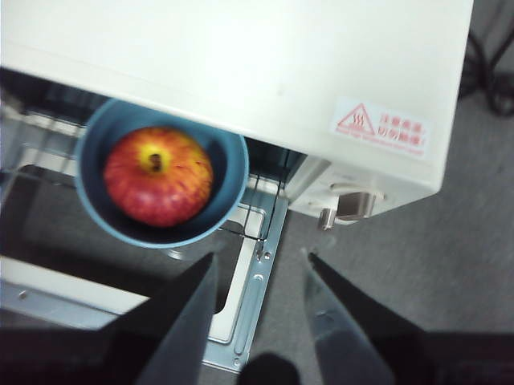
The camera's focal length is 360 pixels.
Query: How far do the fingertips need to slide left or right to match up with the apple at x=158, y=177? Answer in millimeters. Digits only. Positive means right.
Result: -70
Query: What's the distance from my viewpoint to the apple at x=158, y=177? Answer in millimeters. Digits only.
Result: 243
